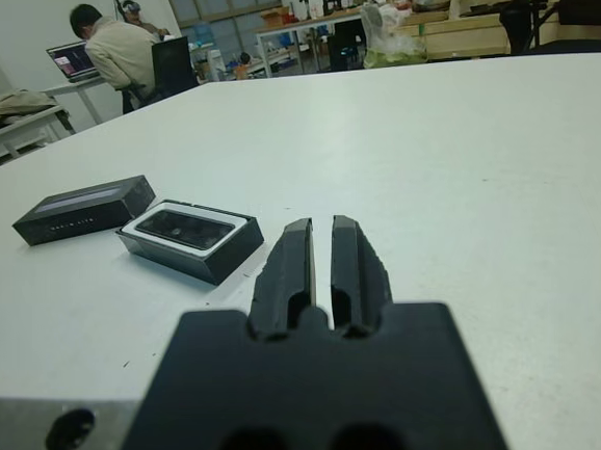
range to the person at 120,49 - 1.985 metres
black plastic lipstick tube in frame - 0
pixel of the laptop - 71,61
